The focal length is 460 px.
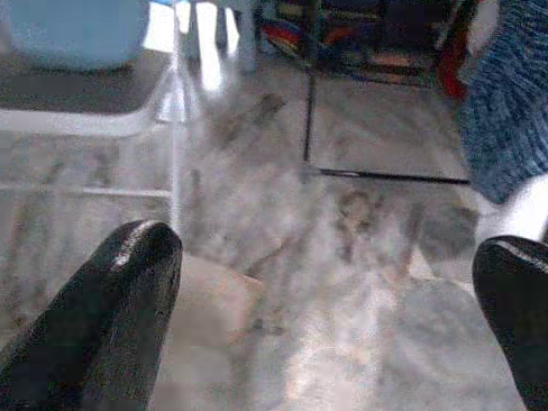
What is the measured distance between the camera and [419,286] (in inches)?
41.79

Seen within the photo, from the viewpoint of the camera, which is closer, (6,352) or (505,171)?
(6,352)

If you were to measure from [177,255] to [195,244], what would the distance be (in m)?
1.04

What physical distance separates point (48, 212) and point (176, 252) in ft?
3.91

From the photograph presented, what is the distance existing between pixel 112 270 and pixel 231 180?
49.13 inches

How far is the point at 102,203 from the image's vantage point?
1207 mm

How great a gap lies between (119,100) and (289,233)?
520 mm

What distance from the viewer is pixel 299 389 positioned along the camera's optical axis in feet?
2.82

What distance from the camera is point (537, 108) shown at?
0.68 meters

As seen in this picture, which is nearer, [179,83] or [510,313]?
[510,313]

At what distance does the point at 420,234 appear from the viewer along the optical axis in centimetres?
120.1

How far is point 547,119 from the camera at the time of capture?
666 mm

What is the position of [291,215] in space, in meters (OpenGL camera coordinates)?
(0.048, -0.026, -1.222)

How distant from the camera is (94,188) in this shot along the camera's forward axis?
1.25 meters

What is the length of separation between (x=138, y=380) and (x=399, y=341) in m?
0.95

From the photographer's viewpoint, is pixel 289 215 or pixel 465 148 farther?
pixel 289 215

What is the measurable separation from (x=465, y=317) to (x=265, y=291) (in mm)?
458

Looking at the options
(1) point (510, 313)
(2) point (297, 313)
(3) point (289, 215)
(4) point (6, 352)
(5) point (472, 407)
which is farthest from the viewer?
(3) point (289, 215)

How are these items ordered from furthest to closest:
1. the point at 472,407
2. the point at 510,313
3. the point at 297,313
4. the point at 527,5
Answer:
the point at 297,313
the point at 472,407
the point at 527,5
the point at 510,313

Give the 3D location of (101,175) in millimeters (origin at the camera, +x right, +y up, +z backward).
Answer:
(-474, 81, -1294)

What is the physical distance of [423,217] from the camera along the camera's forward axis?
49.15 inches

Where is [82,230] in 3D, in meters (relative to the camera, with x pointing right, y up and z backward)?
(-0.459, -0.062, -1.126)

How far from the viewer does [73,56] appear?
0.90 metres
